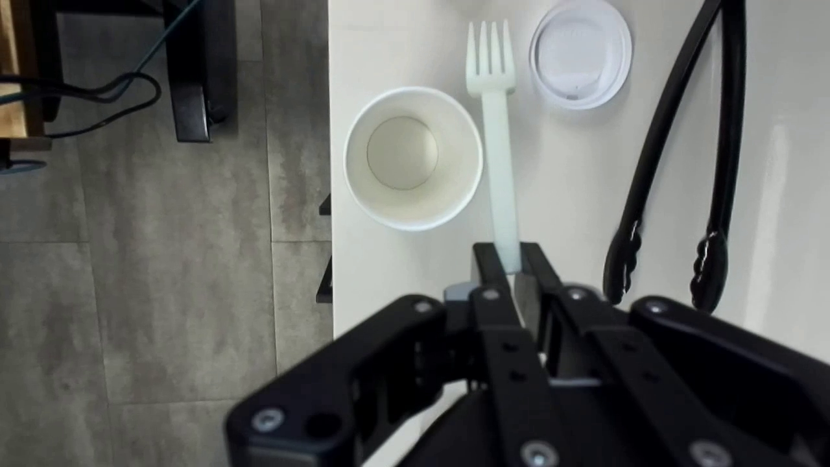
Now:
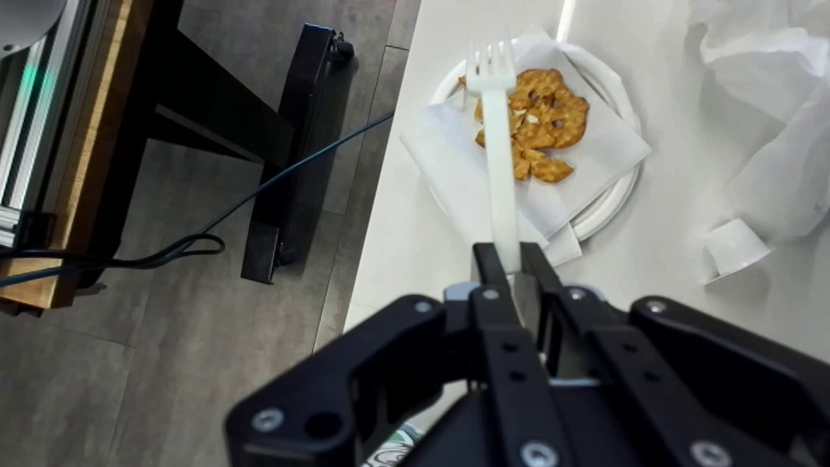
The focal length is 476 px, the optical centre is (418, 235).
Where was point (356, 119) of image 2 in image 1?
out of view
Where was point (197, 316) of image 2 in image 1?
[142, 196]
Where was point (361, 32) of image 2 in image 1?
out of view
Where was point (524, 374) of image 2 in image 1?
on the gripper
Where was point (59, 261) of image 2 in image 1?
[18, 86]
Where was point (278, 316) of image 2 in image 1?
[226, 178]
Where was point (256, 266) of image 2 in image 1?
[190, 126]
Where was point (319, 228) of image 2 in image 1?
[241, 81]
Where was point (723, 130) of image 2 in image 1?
out of view
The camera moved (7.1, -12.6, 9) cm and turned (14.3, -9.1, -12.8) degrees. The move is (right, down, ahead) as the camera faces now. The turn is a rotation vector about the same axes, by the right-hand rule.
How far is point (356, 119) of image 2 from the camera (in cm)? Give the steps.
Same point in image 1: out of view, so can't triangulate
Depth by eye ≈ 124.8 cm
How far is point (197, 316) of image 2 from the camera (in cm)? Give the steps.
Same point in image 1: (142, 196)
Lens distortion: small
With the camera's turn undone = (142, 196) rotated by (-14.3, 9.1, 12.8) degrees = (237, 265)
Shift in y = 265 − 316 = -51 px
Pixels from centre = 265 − 235 = 30 px
Depth = (focal length × move down − pixels from centre × move ahead) / shift = (476 × (-12.6) − 30 × 9) / (-51) = (-5997.6 − 270) / (-51) = -6267.6 / (-51) = 122.9 cm
